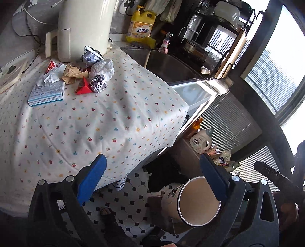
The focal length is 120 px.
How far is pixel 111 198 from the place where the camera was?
32.41 inches

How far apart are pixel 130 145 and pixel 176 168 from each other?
1063 mm

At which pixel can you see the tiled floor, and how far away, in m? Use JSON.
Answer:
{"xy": [131, 193], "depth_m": 0.908}

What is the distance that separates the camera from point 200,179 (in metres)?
0.459

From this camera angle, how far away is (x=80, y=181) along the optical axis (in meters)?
0.061

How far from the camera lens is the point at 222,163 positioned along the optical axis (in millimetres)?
745

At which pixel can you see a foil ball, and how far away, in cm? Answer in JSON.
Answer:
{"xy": [98, 83], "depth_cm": 23.7}

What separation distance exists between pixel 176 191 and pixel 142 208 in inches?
25.38

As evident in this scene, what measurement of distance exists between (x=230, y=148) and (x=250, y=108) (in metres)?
0.377

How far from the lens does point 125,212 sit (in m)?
0.776

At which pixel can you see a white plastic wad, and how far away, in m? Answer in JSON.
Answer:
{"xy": [101, 68], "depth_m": 0.249}

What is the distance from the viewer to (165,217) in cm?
55.0

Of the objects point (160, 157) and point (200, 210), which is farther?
point (160, 157)

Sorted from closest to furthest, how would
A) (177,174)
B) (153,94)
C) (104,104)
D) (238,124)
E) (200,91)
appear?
1. (104,104)
2. (153,94)
3. (200,91)
4. (238,124)
5. (177,174)

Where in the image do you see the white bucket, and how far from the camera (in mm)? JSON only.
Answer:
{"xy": [198, 204], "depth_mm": 495}

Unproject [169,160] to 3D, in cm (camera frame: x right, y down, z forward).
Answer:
(18.5, 41.0, 119.1)

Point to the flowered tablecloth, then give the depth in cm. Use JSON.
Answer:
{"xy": [114, 118], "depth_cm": 22.5}

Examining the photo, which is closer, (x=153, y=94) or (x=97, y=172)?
(x=97, y=172)

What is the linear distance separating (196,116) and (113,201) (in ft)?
3.129

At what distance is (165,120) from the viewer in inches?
10.86

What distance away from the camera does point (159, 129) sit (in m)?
0.280

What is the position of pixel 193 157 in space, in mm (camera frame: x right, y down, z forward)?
(357, 312, 948)

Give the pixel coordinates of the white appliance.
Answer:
(83, 26)
